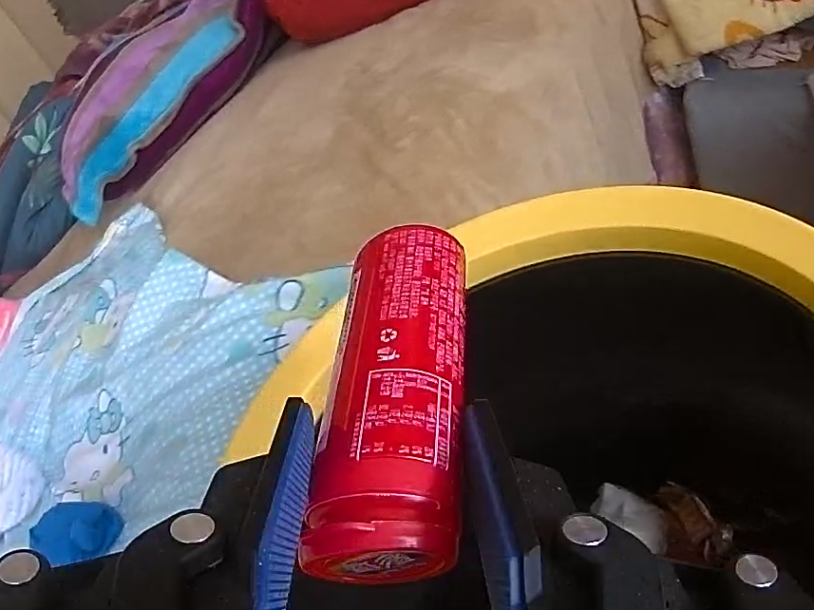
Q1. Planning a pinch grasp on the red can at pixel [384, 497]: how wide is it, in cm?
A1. 2.8 cm

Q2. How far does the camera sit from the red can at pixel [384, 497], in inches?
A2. 4.0 in

